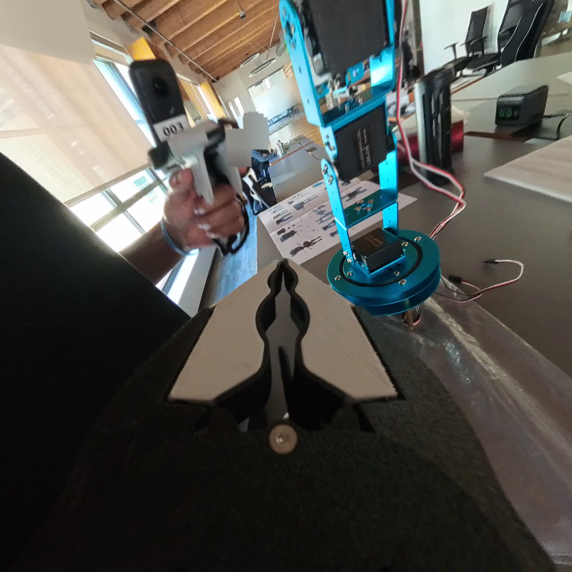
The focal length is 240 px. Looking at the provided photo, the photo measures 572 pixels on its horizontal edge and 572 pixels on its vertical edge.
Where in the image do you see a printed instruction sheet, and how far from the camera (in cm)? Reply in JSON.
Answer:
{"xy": [309, 222], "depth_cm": 59.0}

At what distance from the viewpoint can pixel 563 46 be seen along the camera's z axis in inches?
129.23

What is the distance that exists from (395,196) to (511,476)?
0.23m

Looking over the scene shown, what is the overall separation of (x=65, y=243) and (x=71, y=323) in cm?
8.2

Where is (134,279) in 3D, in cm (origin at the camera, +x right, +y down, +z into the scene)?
(-17.0, -0.7, 27.0)

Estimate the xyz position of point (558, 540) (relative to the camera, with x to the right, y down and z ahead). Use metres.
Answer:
(0.160, 0.149, 0.140)

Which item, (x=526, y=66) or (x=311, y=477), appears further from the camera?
(x=526, y=66)

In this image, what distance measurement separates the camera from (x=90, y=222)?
83.17 inches

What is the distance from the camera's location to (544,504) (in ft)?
0.50

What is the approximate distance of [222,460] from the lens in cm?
4.8

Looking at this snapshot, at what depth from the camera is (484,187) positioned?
410mm

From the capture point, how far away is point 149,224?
292.6cm

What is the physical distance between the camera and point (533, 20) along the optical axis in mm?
2224

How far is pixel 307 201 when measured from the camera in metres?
0.68

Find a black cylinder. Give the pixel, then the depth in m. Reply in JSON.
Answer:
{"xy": [433, 130], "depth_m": 0.419}

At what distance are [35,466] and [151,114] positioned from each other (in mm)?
320

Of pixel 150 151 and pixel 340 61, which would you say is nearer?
pixel 340 61

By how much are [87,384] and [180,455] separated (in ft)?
0.51

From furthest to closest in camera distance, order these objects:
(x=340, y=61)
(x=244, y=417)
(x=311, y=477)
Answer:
(x=340, y=61) > (x=244, y=417) > (x=311, y=477)
